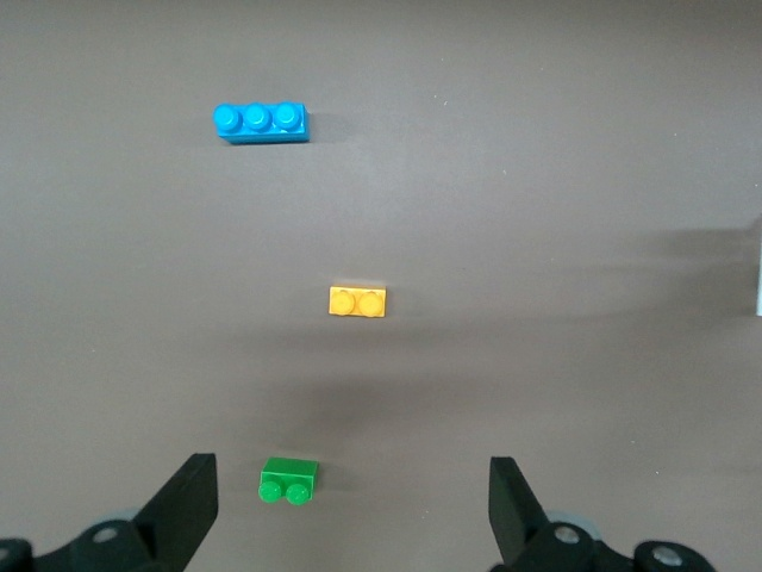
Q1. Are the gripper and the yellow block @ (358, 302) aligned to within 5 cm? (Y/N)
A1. Y.

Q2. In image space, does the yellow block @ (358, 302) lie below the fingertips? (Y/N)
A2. N.

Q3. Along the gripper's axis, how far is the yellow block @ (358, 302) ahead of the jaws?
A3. ~35.9 cm.

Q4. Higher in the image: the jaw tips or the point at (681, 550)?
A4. The jaw tips.

